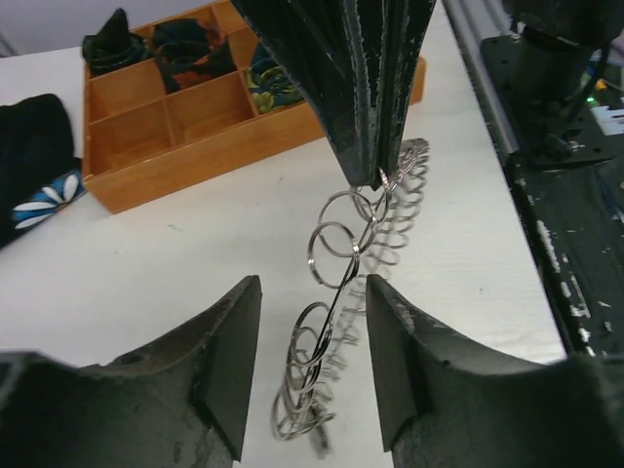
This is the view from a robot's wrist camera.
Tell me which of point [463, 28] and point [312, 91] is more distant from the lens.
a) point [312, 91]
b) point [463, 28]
b) point [463, 28]
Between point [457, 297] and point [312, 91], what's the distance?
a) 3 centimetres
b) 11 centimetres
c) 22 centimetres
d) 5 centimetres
c) 22 centimetres
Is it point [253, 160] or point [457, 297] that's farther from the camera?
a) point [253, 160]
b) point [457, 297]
a) point [253, 160]
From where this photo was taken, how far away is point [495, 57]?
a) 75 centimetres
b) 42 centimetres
b) 42 centimetres
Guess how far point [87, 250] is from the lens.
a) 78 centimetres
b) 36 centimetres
b) 36 centimetres
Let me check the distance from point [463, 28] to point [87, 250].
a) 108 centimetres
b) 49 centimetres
b) 49 centimetres
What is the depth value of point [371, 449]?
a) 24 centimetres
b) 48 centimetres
a) 24 centimetres
